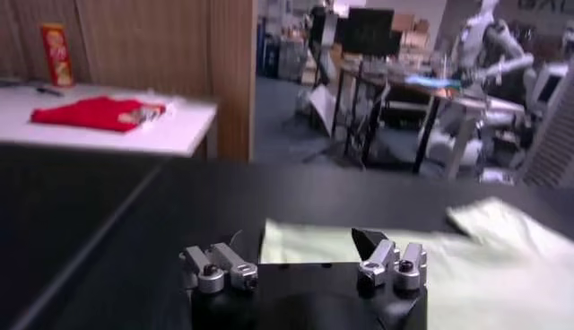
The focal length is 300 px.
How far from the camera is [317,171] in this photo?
2.088 feet

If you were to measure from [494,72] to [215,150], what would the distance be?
2345 millimetres

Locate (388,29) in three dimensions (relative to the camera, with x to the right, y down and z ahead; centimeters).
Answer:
(69.9, -93.4, 201.7)

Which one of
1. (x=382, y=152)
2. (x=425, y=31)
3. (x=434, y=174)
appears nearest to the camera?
(x=434, y=174)

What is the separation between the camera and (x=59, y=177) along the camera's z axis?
1.698ft

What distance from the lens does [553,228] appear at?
1.711ft

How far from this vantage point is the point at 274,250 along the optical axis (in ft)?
1.318

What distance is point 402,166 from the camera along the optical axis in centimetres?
271.4

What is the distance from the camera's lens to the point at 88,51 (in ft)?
3.924

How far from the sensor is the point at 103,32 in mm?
1183

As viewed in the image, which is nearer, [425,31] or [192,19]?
[192,19]

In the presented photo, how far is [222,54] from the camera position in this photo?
119.1 cm

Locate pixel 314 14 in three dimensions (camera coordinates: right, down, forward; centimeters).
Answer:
(26.7, -148.9, 289.4)

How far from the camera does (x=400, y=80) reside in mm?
2074

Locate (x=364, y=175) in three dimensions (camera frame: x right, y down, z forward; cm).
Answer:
(16.6, 2.0, 63.5)

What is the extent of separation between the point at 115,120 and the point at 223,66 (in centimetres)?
55.7

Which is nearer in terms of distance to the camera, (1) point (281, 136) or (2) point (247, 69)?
(2) point (247, 69)

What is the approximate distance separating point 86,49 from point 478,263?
147.1 cm

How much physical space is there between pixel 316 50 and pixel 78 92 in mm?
2973

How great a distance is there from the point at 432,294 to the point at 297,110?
371.6cm

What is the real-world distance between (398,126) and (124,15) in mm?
3432

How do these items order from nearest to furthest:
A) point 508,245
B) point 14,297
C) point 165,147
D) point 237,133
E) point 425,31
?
point 14,297, point 508,245, point 165,147, point 237,133, point 425,31

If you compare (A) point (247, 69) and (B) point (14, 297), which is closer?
(B) point (14, 297)
